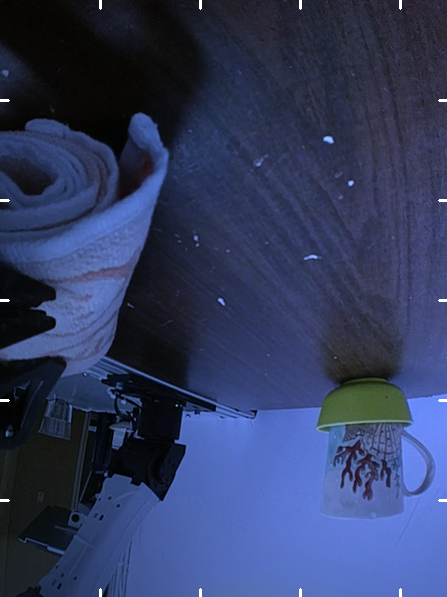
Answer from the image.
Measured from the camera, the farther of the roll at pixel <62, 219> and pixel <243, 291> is pixel <243, 291>.
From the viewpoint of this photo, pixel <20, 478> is 2072 mm away.
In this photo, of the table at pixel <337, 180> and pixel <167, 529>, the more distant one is pixel <167, 529>.
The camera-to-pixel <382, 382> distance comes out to 317 mm.
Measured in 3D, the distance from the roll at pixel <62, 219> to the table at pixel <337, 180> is 93 mm.
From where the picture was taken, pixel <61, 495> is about 2204 mm away.
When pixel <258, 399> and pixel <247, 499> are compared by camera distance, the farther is pixel <247, 499>.
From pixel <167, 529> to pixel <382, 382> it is 565 mm.
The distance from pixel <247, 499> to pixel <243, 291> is 517 mm.
